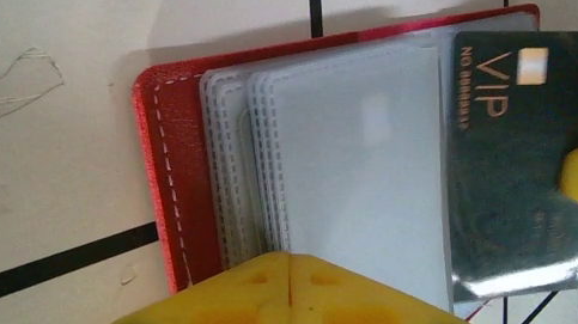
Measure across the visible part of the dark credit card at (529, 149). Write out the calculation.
Real size ≈ 8.6 cm
Edge pixels: (527, 293), (532, 32)
Apparent size = √((532 - 527)² + (293 - 32)²) = 261 px
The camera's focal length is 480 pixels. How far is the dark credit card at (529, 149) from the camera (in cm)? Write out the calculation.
Distance from the camera = focal length · real size / apparent size = 480 · 8.6 / 261 = 15.8 cm
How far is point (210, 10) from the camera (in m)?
0.09
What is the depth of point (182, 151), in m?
0.08
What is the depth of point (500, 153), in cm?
14.3
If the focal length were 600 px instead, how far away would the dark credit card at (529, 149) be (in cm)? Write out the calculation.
Distance from the camera = focal length · real size / apparent size = 600 · 8.6 / 261 = 19.8 cm
